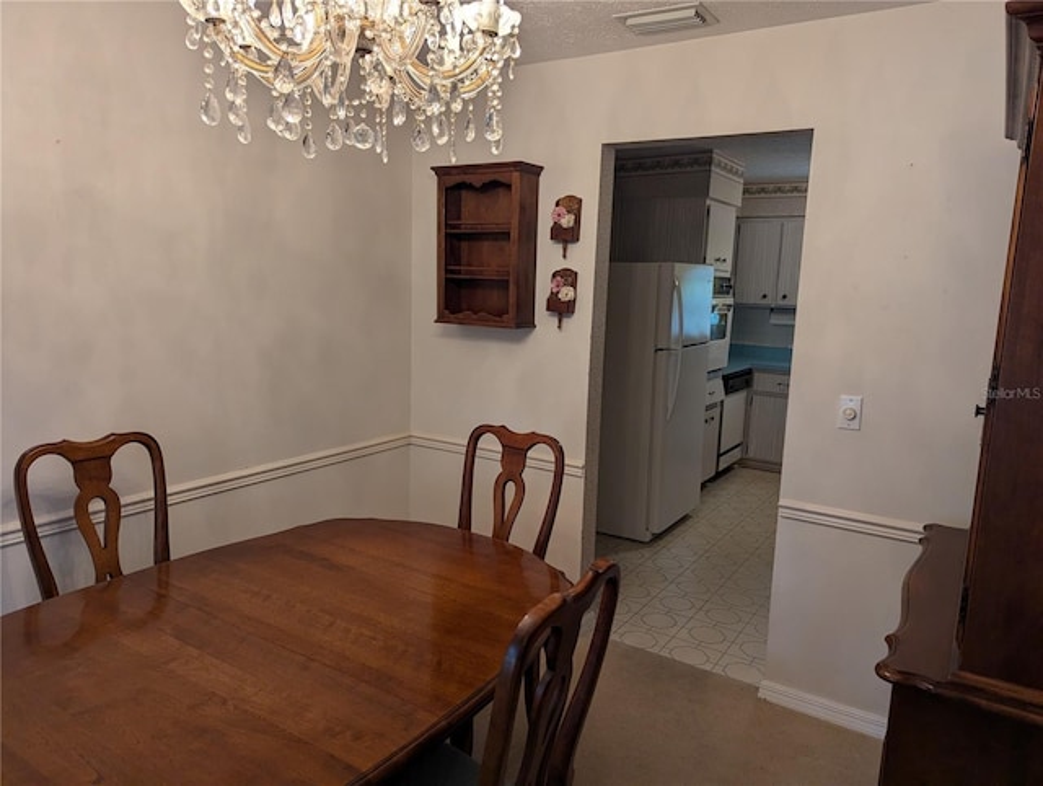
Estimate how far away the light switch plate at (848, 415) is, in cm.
253.7
